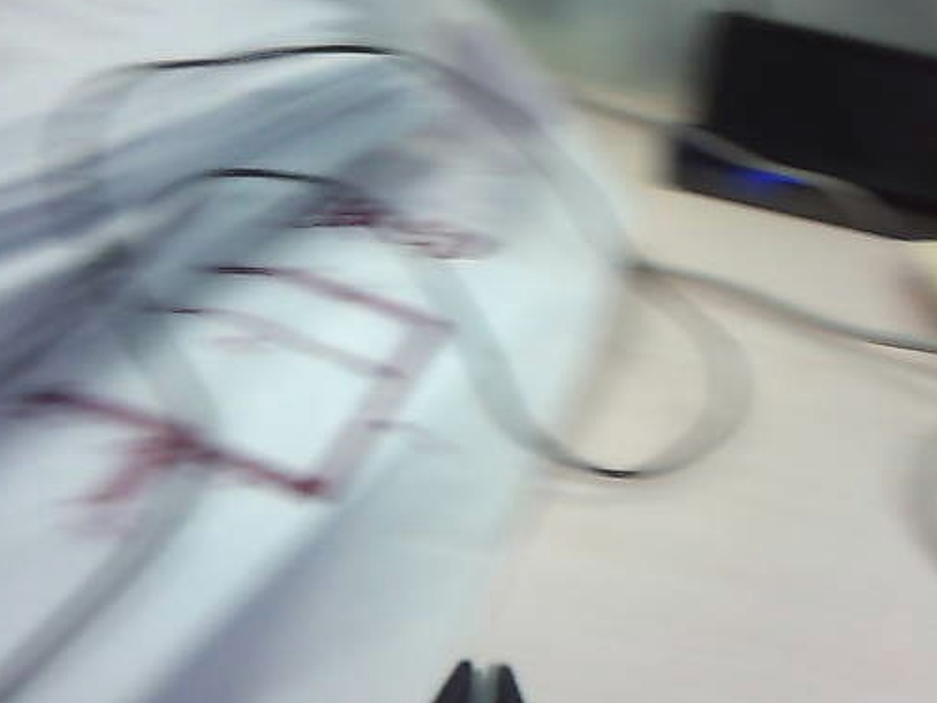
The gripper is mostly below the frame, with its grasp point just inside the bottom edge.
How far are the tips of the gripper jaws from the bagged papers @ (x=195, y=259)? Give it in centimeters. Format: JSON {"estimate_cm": 25.0}
